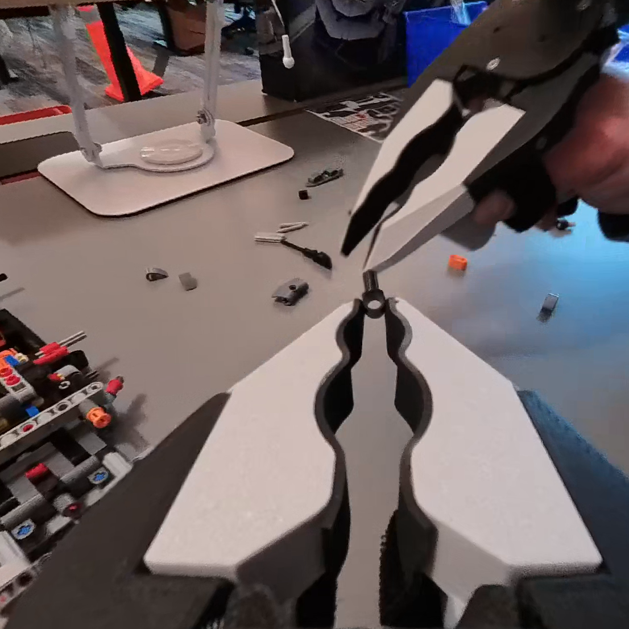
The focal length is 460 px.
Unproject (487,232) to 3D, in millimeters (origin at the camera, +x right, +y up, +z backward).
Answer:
(97, 43, -243)

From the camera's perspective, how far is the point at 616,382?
25.8 cm

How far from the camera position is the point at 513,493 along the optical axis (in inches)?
2.63

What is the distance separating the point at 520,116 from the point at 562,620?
8.07 inches

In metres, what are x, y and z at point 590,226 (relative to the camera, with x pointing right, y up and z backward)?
(0.262, 0.081, -0.404)

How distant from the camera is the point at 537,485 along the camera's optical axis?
0.222 ft

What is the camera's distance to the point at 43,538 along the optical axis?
20.7 cm

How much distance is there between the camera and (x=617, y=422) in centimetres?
23.6

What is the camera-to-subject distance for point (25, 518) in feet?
0.679

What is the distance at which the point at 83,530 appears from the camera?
0.071 metres

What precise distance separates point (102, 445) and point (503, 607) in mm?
226

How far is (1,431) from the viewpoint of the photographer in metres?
0.237

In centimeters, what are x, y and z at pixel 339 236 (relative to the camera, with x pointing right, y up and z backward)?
(2.8, 6.5, -40.8)

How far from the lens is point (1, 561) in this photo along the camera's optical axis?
189 millimetres
